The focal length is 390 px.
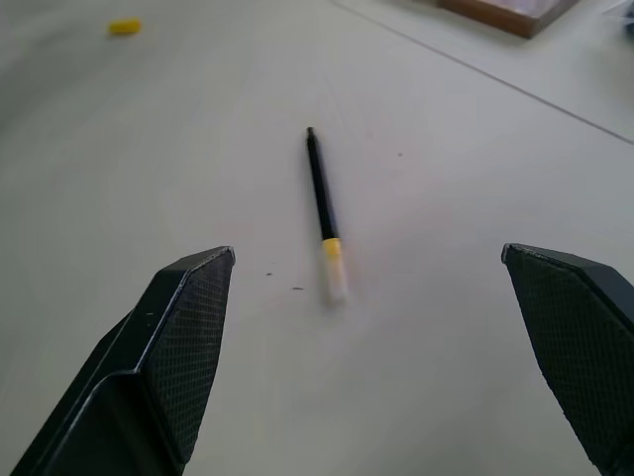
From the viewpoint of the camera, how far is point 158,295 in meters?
0.071

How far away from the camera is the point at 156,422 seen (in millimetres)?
60

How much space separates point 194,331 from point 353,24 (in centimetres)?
37.7

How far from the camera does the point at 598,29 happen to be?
1.021ft

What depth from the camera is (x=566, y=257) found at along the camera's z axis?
0.082 m

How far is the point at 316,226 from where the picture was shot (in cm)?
23.7

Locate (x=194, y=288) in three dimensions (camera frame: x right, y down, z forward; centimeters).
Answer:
(-2.3, 1.0, 7.8)

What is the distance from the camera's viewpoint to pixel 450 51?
1.063 feet

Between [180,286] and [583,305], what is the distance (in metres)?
0.075

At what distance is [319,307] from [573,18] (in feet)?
1.087

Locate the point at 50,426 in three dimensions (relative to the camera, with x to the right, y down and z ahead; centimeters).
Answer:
(-3.5, 2.5, 5.2)

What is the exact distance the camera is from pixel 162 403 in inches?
2.41

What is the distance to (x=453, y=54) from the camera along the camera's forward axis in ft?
1.055

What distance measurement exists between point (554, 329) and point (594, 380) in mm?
14

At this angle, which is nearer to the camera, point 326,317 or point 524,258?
point 524,258

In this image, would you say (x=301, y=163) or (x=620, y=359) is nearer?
(x=620, y=359)

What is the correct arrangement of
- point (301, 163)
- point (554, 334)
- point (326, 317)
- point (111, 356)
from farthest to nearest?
1. point (301, 163)
2. point (326, 317)
3. point (554, 334)
4. point (111, 356)

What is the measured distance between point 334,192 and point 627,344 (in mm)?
198

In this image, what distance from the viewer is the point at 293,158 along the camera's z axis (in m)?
0.275

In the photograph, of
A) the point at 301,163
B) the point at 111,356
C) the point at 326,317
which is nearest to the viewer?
the point at 111,356

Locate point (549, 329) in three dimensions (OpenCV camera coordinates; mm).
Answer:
(50, 20, 82)

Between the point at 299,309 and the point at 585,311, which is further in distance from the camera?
the point at 299,309
